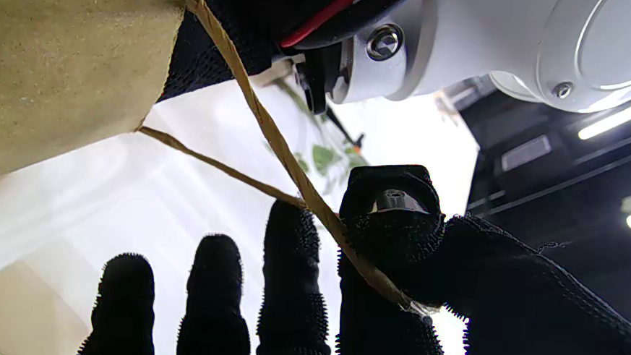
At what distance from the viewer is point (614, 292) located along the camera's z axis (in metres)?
2.27

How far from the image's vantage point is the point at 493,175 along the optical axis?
9.743 feet

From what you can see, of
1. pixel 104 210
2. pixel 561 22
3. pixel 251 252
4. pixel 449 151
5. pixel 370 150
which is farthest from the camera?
pixel 449 151

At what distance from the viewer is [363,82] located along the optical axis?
0.13 m

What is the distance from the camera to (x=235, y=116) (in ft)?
2.63

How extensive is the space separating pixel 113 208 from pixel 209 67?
47.7cm

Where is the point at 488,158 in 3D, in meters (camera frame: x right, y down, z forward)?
(1.254, -0.135, 2.916)

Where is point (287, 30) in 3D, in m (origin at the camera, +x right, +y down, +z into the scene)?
(-0.009, -0.045, 0.124)

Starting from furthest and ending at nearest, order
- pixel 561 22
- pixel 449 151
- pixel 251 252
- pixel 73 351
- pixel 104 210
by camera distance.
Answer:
pixel 449 151 > pixel 251 252 > pixel 104 210 > pixel 73 351 > pixel 561 22

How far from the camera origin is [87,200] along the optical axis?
1.682ft

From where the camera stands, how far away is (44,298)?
1.396ft

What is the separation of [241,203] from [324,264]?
196mm

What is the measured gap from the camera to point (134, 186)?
571 mm

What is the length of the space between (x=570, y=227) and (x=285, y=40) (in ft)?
9.86

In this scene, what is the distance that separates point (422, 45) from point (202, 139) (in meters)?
0.63

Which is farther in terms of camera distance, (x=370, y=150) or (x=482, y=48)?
(x=370, y=150)

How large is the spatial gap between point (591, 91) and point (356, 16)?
0.09 meters

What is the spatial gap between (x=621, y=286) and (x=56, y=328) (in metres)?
2.78

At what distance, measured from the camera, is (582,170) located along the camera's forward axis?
269.1 cm

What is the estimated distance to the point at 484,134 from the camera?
2.78m

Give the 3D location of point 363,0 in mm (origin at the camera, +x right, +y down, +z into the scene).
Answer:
(13, -47, 108)

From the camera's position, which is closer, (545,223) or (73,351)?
(73,351)
